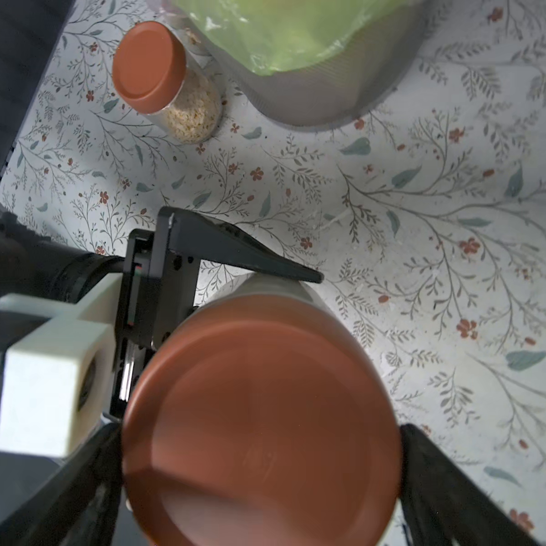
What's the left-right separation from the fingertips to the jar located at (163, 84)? left 0.104 m
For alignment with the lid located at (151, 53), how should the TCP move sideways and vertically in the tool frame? left 0.118 m and up 0.131 m
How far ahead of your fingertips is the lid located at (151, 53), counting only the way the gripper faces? 0.310 m
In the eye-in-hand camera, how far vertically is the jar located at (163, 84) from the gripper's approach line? up 0.105 m
